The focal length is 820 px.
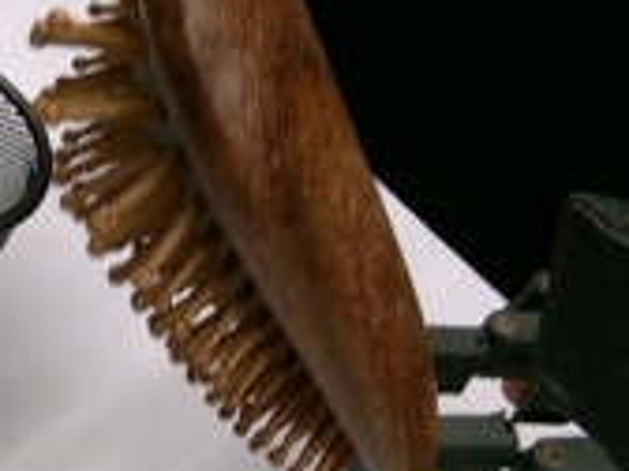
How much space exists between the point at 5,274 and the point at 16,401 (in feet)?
0.207

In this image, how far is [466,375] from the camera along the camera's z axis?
233 millimetres

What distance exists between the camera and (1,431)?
0.294 metres

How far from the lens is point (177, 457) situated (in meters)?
0.337

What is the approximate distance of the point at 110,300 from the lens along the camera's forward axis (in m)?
0.369

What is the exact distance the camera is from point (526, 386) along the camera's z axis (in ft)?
0.843

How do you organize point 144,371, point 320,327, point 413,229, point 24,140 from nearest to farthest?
point 320,327 → point 24,140 → point 144,371 → point 413,229

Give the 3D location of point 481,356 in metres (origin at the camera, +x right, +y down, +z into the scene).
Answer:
(0.042, 0.032, 0.231)

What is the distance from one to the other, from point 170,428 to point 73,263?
0.090 metres

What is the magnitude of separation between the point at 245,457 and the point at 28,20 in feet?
0.959

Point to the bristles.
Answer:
[166, 244]

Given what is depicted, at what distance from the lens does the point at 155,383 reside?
35.5cm

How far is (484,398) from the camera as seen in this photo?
493mm

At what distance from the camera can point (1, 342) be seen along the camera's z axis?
319mm

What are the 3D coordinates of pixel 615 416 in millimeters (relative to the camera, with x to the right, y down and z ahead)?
(31, 19, 96)

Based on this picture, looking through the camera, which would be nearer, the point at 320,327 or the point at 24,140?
the point at 320,327

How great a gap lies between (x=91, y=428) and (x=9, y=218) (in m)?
0.120
